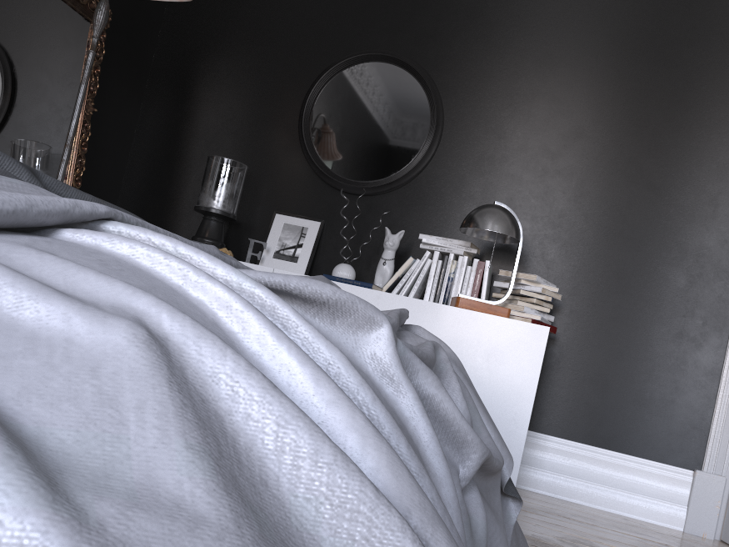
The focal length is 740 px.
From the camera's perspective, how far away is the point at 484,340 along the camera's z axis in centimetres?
365

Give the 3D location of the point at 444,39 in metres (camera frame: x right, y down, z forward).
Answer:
(0.49, -1.44, 4.61)

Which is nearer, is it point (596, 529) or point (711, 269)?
point (596, 529)

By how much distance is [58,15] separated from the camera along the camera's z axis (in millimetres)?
4108

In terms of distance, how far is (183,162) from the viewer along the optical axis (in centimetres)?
492

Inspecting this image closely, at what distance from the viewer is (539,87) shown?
443 centimetres

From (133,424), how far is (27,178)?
715 mm

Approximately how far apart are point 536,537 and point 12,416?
9.08 feet

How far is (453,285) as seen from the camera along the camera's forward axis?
4064mm

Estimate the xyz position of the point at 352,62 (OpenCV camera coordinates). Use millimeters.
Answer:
(-72, -1316, 4693)

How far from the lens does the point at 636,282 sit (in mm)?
4147

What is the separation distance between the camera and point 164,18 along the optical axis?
5106 millimetres

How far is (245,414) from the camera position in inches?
25.3

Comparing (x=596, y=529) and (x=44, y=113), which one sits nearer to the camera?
(x=596, y=529)

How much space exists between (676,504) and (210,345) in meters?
3.91

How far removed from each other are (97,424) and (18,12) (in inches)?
153

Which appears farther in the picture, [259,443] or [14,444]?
[259,443]

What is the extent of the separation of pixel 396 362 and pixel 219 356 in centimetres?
67

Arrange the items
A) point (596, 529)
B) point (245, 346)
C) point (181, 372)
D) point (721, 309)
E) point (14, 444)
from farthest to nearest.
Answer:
point (721, 309) → point (596, 529) → point (245, 346) → point (181, 372) → point (14, 444)

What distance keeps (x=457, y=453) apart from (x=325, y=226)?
3.24 metres

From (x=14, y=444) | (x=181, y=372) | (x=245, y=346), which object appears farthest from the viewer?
(x=245, y=346)

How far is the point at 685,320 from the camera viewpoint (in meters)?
4.06

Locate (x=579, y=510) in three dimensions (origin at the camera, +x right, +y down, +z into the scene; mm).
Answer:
(1126, 1241, 3799)
